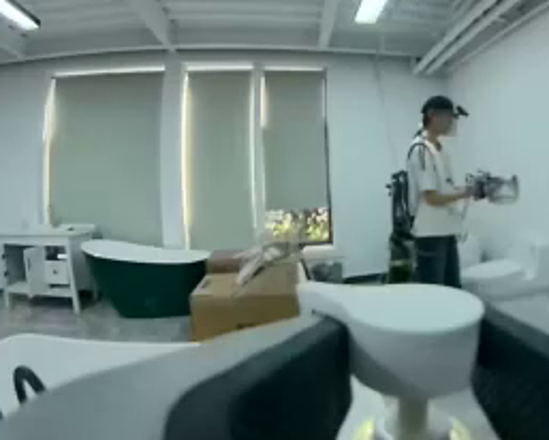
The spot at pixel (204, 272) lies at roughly 10 ft from the camera.
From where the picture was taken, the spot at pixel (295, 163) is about 12 ft away.
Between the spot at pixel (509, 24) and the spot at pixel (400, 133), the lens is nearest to the spot at pixel (509, 24).
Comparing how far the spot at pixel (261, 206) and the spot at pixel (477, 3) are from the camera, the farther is the spot at pixel (261, 206).
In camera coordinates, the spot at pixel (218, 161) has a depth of 12 ft.
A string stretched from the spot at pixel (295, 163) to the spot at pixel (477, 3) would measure 8 ft.
